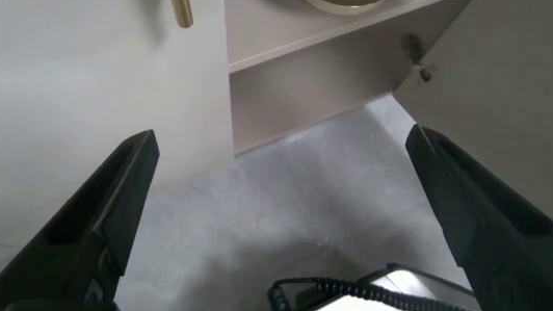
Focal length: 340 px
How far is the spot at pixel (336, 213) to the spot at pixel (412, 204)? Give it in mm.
Close to 179 millimeters.
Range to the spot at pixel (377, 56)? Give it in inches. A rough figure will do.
Looks like 29 inches.
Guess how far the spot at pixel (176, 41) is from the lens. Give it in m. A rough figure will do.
I'd say 0.28 meters.
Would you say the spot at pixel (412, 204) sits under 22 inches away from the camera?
no
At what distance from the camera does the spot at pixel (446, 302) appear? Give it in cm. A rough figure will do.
Roughly 50 centimeters from the viewpoint.
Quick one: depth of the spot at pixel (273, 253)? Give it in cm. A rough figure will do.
Estimated at 72 centimeters.
